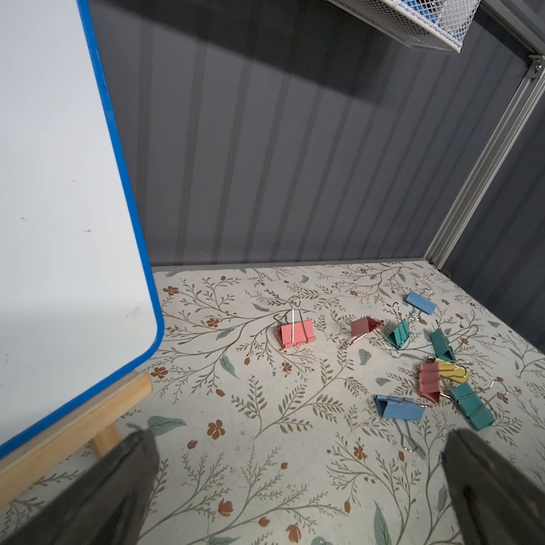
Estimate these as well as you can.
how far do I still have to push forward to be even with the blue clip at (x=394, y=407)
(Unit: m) 0.178 metres from the fingertips.
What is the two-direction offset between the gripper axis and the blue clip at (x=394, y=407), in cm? Go 11.0 centimetres right and 19.2 centimetres down.
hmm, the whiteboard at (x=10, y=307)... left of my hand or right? left
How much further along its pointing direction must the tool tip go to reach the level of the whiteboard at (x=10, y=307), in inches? The whiteboard at (x=10, y=307) is 2.6 inches ahead.
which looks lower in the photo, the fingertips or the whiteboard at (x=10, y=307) The fingertips are lower in the photo.
